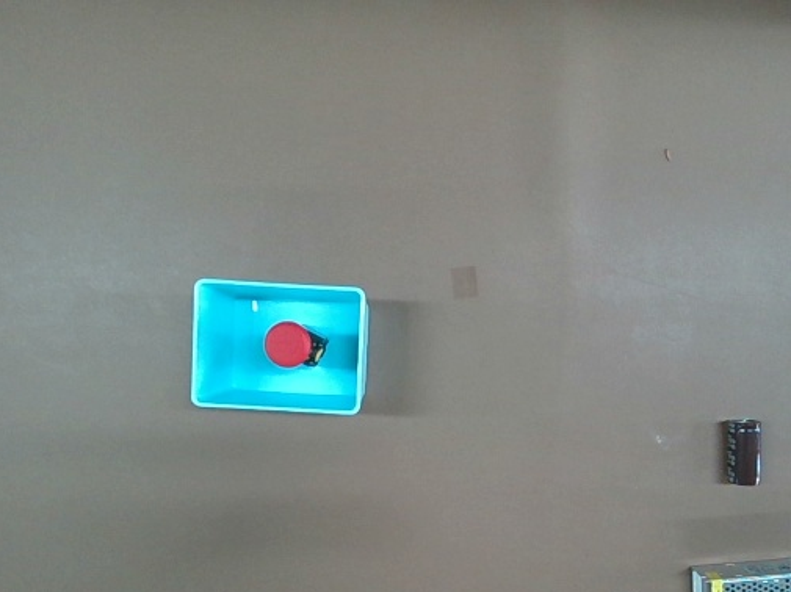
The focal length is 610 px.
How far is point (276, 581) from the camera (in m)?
0.60
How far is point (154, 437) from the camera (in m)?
0.58
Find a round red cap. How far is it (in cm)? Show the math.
Pixel: (287, 340)
Edges: (271, 328), (304, 361)
Apparent size = √((304 − 271)² + (361 − 328)²) = 47 px
True size ≈ 3.9 cm
Depth = focal length × true size ÷ apparent size = 610 × 3.9 ÷ 47 = 50.6 cm
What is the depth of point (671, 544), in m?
0.60
